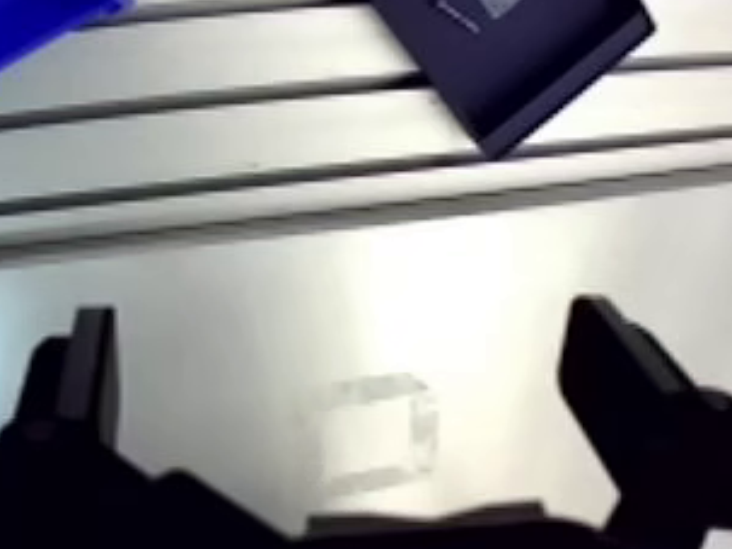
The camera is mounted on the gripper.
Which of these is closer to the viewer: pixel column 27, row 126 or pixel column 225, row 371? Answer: Pixel column 27, row 126 is closest.
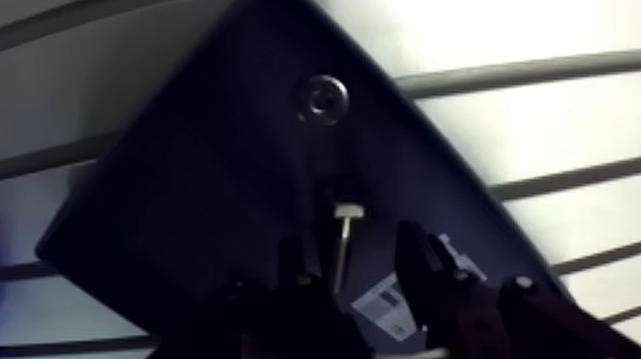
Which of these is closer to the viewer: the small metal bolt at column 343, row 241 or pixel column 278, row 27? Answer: Pixel column 278, row 27 is closest.
